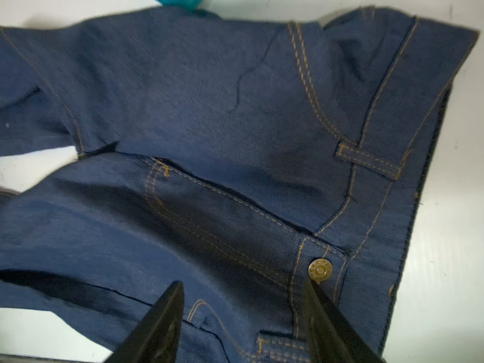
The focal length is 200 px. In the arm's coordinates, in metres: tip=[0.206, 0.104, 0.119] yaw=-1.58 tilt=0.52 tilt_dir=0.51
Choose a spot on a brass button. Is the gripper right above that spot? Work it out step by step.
Brass button: pixel (319, 270)
Spot straight below the gripper: (266, 235)
Error right in the image ≈ 0.043 m
Error up in the image ≈ -0.025 m
Image right, in the arm's axes = (cos(yaw), sin(yaw)) = (cos(-1.58), sin(-1.58)) = (-0.009, -1.000)
Image up, in the arm's axes = (-sin(yaw), cos(yaw)) = (1.000, -0.009)
Move = error right × image right + error up × image up = 0.043 × (-0.009, -1.000) + (-0.025) × (1.000, -0.009) = (-0.025, -0.043) m
Goal = tip + move = (0.206, 0.104) + (-0.025, -0.043) = (0.181, 0.061) m
Length of the move = √((-0.025)² + (-0.043)²) = 0.050 m
Lined up (within 0.02 m)? 0.050 ≥ 0.02, so no
